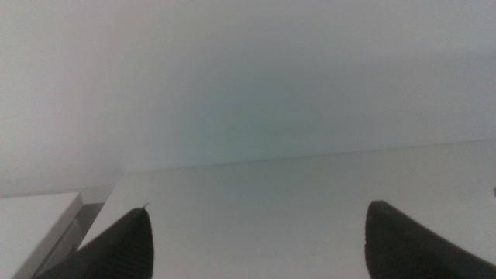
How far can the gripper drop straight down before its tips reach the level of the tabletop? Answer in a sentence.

I'd estimate 21.1 cm.

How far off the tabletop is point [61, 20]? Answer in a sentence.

It's 27.6 cm up.

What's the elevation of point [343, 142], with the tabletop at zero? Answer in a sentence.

Its height is 1.7 cm.

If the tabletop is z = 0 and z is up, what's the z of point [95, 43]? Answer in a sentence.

It's 23.6 cm up.

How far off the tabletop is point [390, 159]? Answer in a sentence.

It's 0.0 cm up.

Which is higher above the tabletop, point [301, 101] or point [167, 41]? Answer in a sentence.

Point [167, 41] is higher.

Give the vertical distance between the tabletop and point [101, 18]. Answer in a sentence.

It's 27.3 cm up.

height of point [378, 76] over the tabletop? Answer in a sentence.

Its height is 13.7 cm.

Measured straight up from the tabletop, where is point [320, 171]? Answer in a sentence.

It's 0.0 cm up.

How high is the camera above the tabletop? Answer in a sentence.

It's 28.2 cm up.

